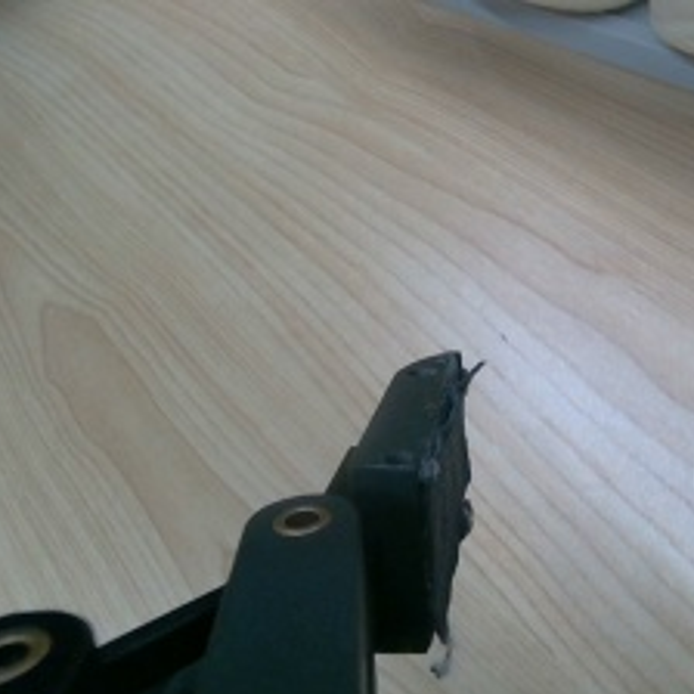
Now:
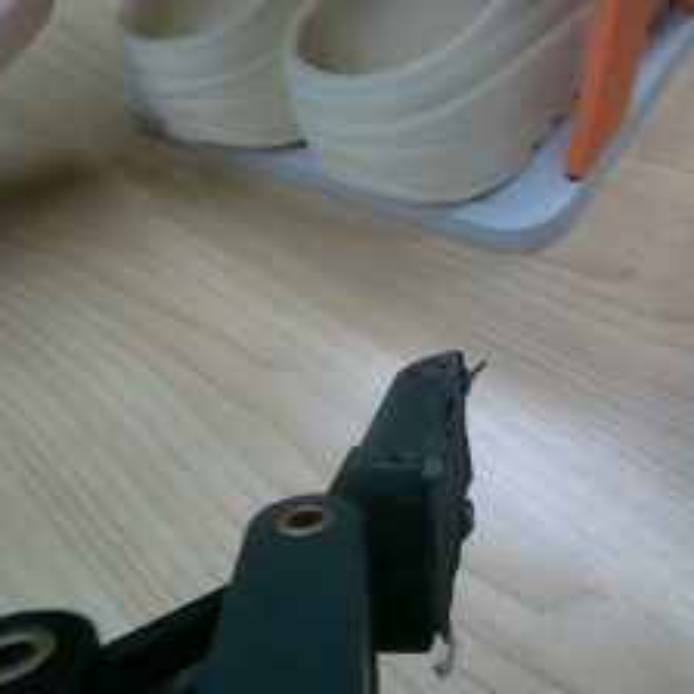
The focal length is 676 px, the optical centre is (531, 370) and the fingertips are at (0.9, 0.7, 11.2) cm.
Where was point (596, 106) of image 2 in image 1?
out of view
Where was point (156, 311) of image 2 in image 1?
[444, 193]
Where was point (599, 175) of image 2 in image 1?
out of view
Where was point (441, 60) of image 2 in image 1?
out of view
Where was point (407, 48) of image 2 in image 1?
out of view
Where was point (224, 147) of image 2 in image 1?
[522, 7]
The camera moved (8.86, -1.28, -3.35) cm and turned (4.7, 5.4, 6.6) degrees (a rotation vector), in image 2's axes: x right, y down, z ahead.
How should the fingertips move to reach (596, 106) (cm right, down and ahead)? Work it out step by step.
In image 1: out of view, so can't triangulate
Depth by eye ≈ 22.8 cm
Right of the camera = (x − centre x) × depth ÷ focal length = (596 − 531) × 22.8 ÷ 676 = 2.2 cm
Down from the camera = (y − centre y) × depth ÷ focal length = (106 − 370) × 22.8 ÷ 676 = -8.9 cm
Offset = (right, down, depth) − fingertips = (2.2, -8.9, 22.8) − (0.9, 0.7, 11.2) = (1.3, -9.6, 11.6) cm
Would closing now pinch that exact spot? no
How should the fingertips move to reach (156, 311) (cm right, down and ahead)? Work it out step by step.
In image 1: (444, 193)
Lens distortion: small
Without the rotation = (444, 193) rotated by (-4.7, -5.4, -6.6) degrees = (364, 263)
Disparity in x = 364 − 156 = 208 px
Pixels from centre = 364 − 531 = -167 px
Depth = (focal length × move right − pixels from centre × move ahead) ÷ disparity = (676 × 8.86 − (-167) × (-3.35)) ÷ 208 = (5989.36 − 559.45) ÷ 208 = 5429.91 ÷ 208 = 26.1 cm
Right of the camera = (x − centre x) × depth ÷ focal length = (156 − 531) × 26.1 ÷ 676 = -14.5 cm
Down from the camera = (y − centre y) × depth ÷ focal length = (311 − 370) × 26.1 ÷ 676 = -2.3 cm
Offset = (right, down, depth) − fingertips = (-14.5, -2.3, 26.1) − (0.9, 0.7, 11.2) = (-15.4, -3.0, 14.9) cm
Would closing now pinch that exact spot? no
